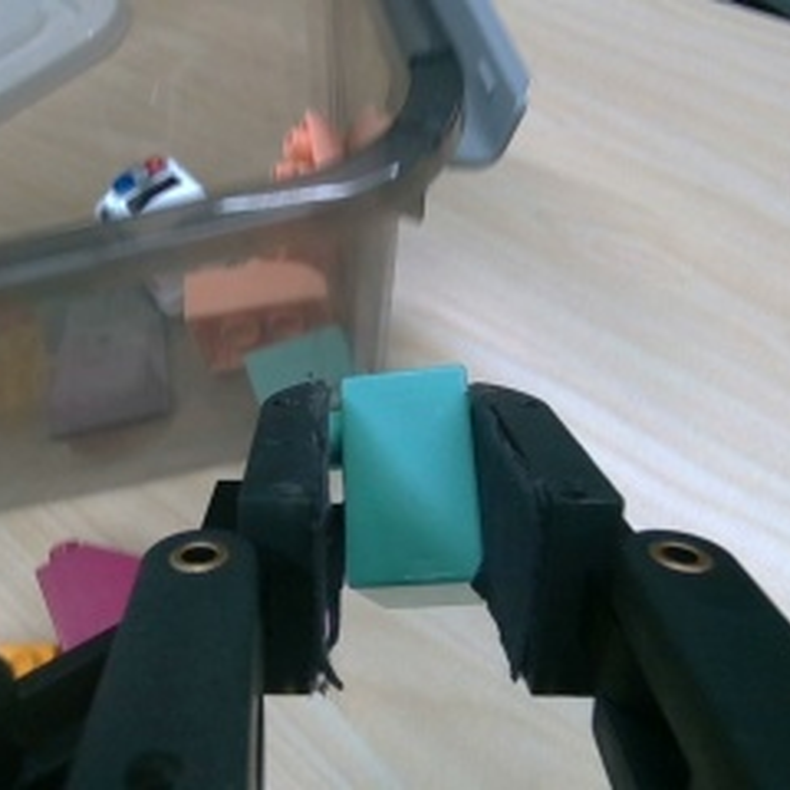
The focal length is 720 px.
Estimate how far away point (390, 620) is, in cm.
21.4
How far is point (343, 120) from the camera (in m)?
0.242
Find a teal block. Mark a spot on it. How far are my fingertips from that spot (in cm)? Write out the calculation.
Where the fingertips would meet: pixel (393, 449), depth ≈ 11.2 cm
Teal block: pixel (409, 478), depth ≈ 9.6 cm
Ahead = object depth − fingertip depth = 9.6 − 11.2 = -1.6 cm
Right of the fingertips ≈ 0.1 cm
Down from the fingertips ≈ 0.3 cm
Total distance = √(ahead² + right² + down²) = √((-1.6)² + 0.1² + 0.3²) = 1.6 cm
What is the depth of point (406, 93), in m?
0.138
